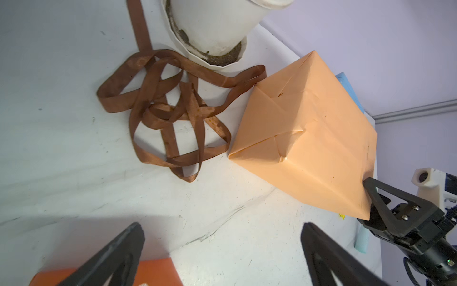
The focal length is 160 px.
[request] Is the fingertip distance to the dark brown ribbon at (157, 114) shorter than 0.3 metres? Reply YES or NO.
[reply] YES
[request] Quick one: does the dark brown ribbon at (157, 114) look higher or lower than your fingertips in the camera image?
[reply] higher
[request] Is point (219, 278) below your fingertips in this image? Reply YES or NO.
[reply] YES
